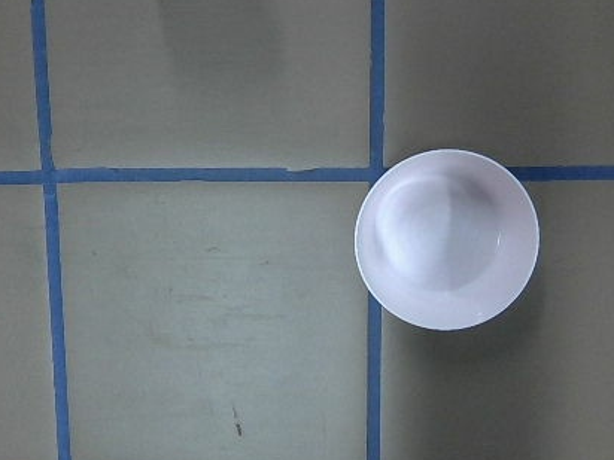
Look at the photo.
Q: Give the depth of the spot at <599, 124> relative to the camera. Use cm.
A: 47.0 cm
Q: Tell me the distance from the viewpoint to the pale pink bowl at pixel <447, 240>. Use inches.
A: 19.2 in
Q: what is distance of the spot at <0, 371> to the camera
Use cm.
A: 54.4 cm
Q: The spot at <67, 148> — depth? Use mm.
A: 510 mm
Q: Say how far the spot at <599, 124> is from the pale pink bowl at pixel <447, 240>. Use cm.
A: 12.9 cm
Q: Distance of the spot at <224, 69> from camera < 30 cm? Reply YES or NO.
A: NO
